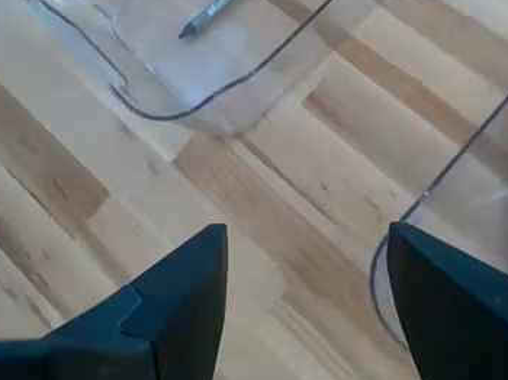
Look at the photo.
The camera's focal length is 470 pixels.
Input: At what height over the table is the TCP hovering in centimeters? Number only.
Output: 20.6
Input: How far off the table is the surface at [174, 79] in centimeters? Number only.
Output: 0.0
